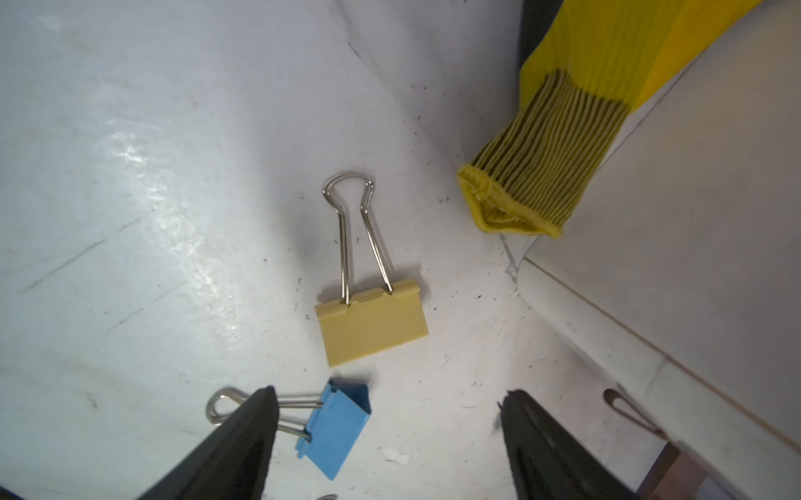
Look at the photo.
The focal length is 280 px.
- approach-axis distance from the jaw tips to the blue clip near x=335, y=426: 3.7 cm
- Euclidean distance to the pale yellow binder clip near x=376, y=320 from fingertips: 4.9 cm
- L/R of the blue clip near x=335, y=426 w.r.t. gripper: left
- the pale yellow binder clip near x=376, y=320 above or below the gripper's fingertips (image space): above
